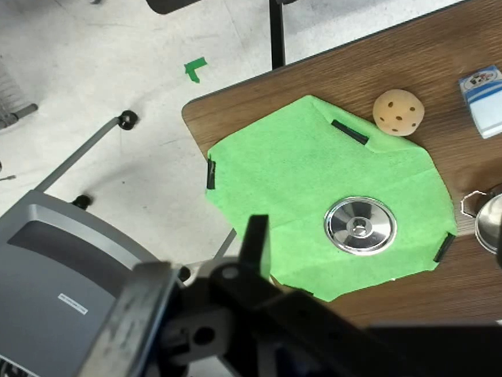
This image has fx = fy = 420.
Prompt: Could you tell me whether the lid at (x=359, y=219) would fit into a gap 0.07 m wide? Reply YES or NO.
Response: NO.

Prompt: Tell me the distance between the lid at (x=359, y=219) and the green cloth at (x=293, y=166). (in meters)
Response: Roughly 0.115 m.

